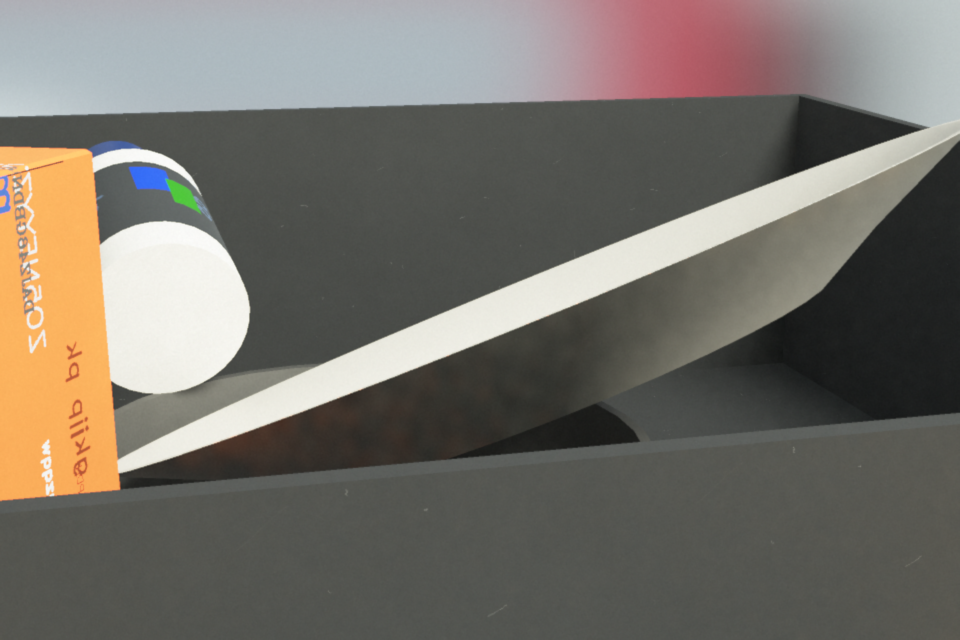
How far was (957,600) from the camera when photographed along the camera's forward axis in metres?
0.28

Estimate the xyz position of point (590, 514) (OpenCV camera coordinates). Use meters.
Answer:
(0.017, 0.030, 0.254)

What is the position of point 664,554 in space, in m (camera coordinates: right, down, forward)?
(0.029, 0.037, 0.260)

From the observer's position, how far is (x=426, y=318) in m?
0.66

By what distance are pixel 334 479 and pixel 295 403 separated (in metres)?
0.25

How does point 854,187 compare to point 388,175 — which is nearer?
point 854,187

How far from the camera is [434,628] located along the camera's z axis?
25.1 cm

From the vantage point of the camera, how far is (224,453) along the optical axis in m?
0.34

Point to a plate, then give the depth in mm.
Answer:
(562, 341), 317 mm

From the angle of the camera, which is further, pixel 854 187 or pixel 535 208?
pixel 535 208

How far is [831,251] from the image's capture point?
35.5 cm

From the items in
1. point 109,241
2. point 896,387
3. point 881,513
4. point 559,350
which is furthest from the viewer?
point 896,387

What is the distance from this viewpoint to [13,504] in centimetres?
23.1

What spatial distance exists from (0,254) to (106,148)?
269 millimetres

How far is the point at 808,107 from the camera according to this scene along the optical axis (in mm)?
676

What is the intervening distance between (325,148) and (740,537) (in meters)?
0.40

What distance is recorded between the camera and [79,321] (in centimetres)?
31.0

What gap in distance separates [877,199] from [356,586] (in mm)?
156
